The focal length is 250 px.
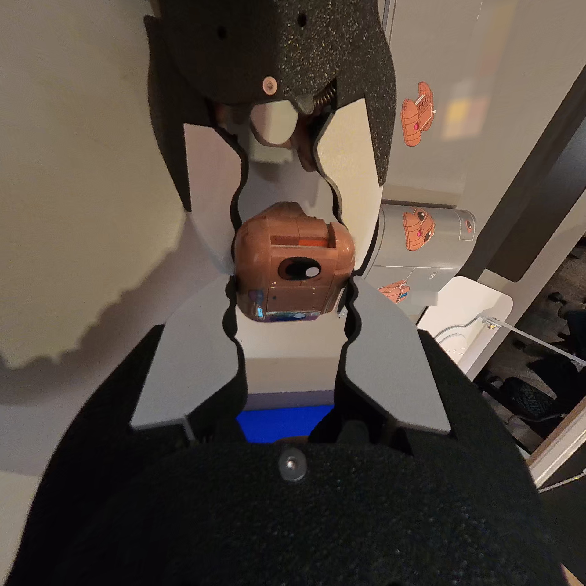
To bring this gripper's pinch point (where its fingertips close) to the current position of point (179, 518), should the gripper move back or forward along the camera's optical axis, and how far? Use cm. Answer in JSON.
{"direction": "back", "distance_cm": 10.2}

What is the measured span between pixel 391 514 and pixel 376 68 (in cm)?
14.7

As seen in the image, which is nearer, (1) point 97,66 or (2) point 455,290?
(1) point 97,66

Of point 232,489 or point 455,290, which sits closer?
point 232,489

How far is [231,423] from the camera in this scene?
6.1cm

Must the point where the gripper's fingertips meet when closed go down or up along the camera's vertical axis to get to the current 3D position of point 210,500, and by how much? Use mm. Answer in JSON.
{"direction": "down", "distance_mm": 46}

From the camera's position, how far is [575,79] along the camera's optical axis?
10.99 inches

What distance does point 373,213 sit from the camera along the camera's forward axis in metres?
0.138

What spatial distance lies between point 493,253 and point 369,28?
367mm

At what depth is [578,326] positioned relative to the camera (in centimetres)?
154.9

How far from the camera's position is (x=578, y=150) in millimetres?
319

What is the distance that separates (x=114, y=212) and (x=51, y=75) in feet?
0.322

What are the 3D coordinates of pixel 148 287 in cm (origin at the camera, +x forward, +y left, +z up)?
(25.6, 15.0, 0.6)

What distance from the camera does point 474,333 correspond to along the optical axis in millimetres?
400

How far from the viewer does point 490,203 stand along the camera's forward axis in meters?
0.318

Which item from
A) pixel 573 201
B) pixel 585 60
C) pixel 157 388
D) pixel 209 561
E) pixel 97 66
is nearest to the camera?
pixel 209 561

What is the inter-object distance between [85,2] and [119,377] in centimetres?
26.5

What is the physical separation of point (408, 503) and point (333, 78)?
14.5cm

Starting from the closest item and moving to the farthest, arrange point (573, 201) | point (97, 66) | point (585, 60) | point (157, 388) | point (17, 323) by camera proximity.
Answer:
point (157, 388), point (97, 66), point (17, 323), point (585, 60), point (573, 201)

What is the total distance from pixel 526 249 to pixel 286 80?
1.445ft

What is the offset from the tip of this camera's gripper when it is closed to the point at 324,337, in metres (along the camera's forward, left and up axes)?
(0.195, -0.044, -0.069)

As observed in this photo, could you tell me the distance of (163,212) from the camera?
0.765 ft

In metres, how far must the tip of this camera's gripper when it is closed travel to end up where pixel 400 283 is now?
0.197

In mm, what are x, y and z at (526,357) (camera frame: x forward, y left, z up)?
(1832, -1740, -481)

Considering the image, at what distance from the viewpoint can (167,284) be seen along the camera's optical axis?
26.0 cm

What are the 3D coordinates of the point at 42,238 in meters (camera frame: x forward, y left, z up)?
(0.218, 0.221, 0.048)
